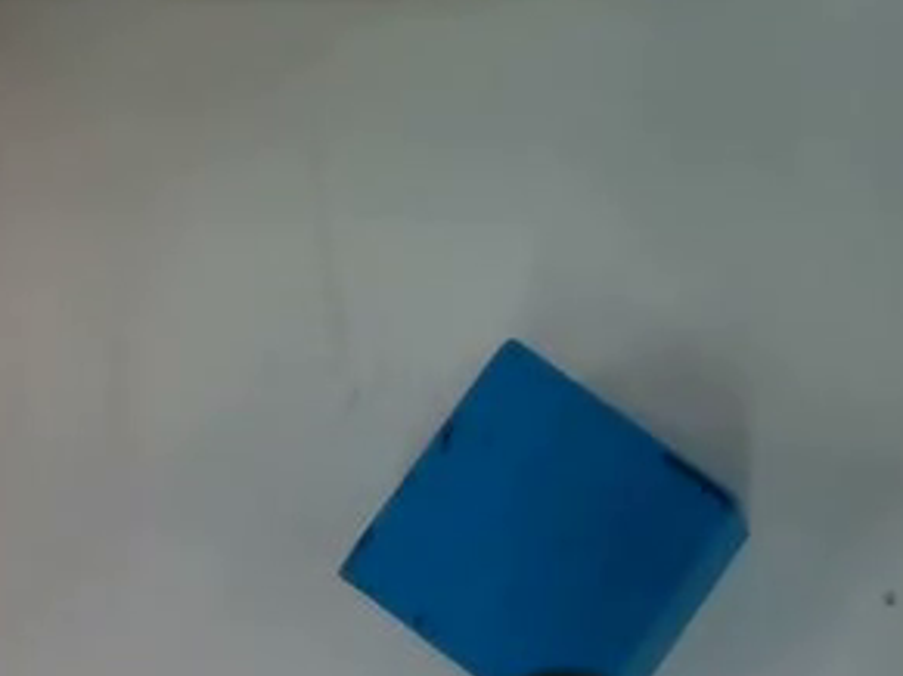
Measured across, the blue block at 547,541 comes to 6 centimetres.
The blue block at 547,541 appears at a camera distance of 32 centimetres.
